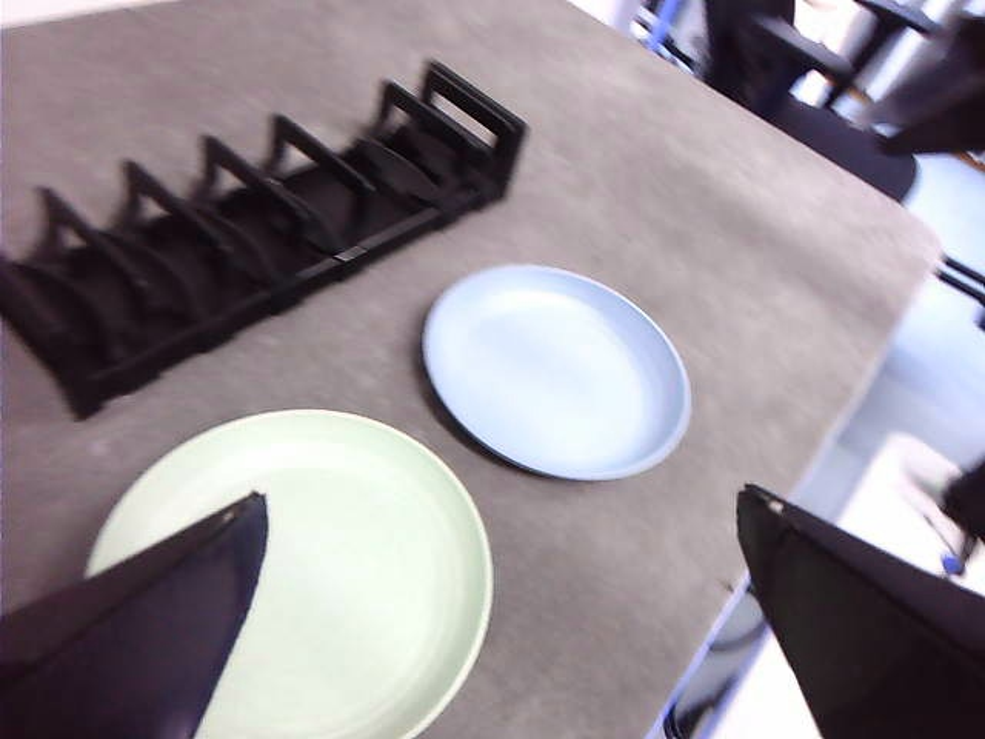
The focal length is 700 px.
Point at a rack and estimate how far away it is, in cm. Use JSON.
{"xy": [254, 216], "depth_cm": 53.4}
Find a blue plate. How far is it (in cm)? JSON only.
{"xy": [554, 371], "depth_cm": 53.2}
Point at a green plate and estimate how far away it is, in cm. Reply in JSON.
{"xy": [310, 571], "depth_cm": 38.6}
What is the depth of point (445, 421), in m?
0.48
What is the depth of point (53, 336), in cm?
36.5
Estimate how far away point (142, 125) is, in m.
0.60
